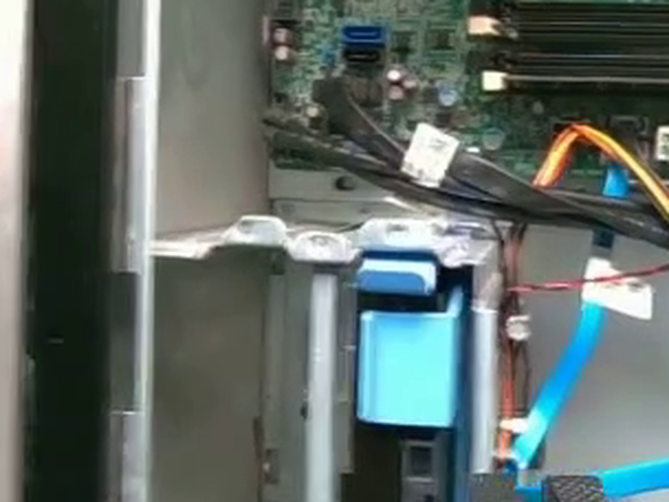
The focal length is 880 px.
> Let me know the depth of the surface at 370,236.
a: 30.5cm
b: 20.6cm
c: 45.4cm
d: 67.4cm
b: 20.6cm
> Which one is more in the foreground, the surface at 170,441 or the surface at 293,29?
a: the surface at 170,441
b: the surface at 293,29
a: the surface at 170,441
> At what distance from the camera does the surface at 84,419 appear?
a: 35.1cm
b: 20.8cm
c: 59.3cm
b: 20.8cm
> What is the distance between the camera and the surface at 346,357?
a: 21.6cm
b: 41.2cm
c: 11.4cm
a: 21.6cm
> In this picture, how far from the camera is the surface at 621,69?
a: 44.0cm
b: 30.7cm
b: 30.7cm
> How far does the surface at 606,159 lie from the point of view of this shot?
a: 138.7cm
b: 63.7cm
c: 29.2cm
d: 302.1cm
c: 29.2cm
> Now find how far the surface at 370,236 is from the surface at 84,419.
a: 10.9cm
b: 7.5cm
b: 7.5cm
